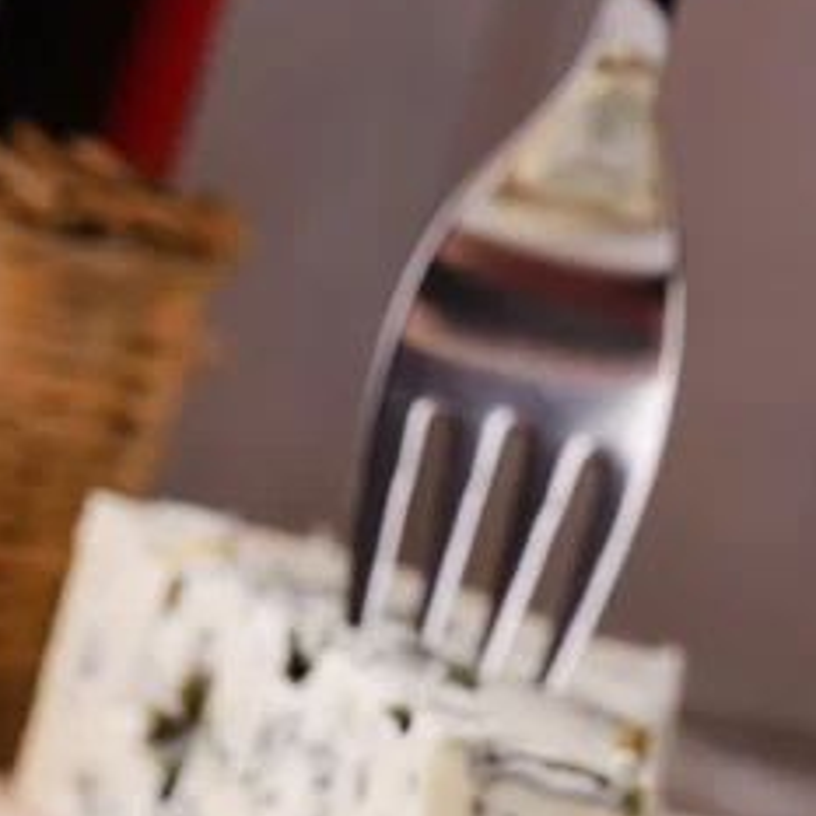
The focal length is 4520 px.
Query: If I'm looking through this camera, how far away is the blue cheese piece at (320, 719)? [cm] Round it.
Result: I'd estimate 41 cm.
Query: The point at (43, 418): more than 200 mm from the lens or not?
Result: Yes
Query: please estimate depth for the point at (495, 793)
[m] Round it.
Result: Somewhere near 0.40 m.
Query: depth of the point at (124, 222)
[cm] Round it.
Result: Looks like 43 cm.
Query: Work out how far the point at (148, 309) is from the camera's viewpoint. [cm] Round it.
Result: Maybe 44 cm.
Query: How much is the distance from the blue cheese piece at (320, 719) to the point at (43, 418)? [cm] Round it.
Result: approx 5 cm
